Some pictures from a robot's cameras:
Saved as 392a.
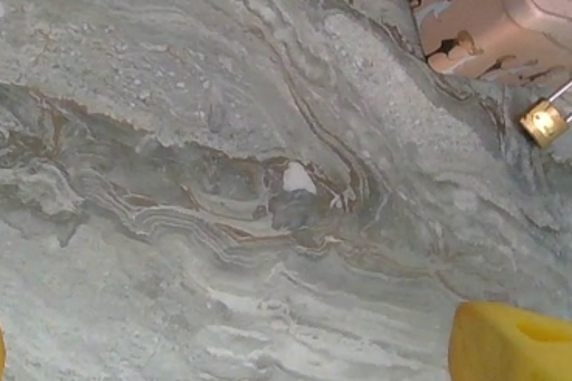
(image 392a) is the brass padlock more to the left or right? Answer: Right.
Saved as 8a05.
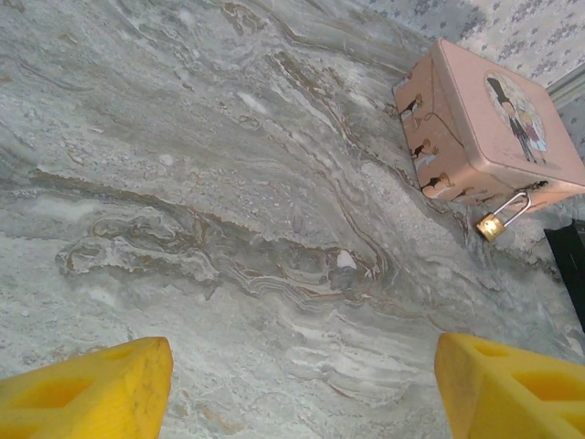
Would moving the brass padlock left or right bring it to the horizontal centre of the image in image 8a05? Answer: Left.
